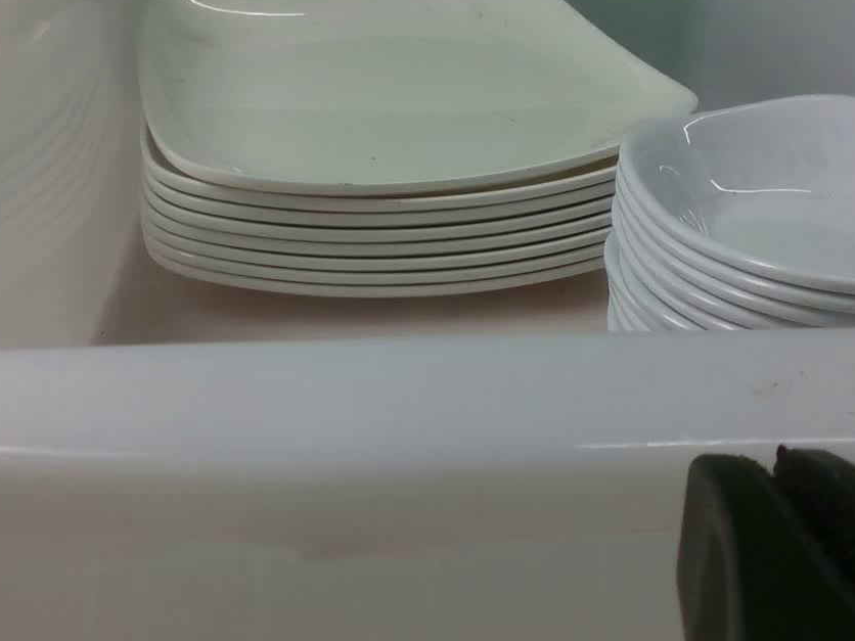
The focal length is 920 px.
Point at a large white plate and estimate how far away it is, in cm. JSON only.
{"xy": [439, 85], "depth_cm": 47.7}
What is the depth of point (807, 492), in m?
0.104
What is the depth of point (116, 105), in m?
0.449
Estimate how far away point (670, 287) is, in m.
0.285
